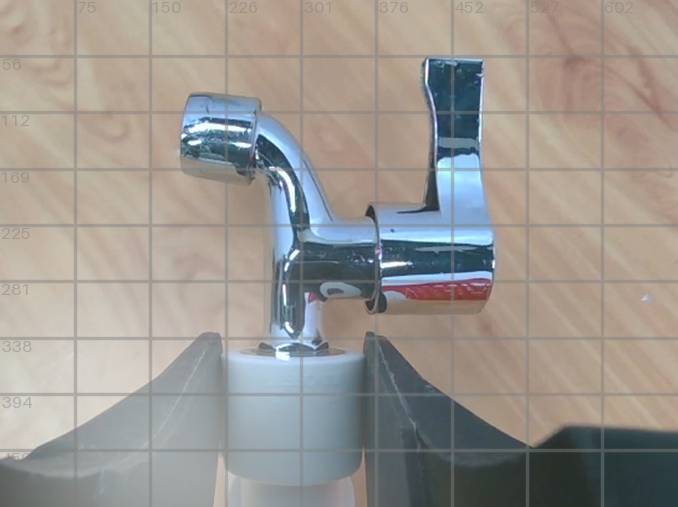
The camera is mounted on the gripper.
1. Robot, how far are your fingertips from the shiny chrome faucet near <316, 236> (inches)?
1.5
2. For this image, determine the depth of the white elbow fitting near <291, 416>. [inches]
4.7
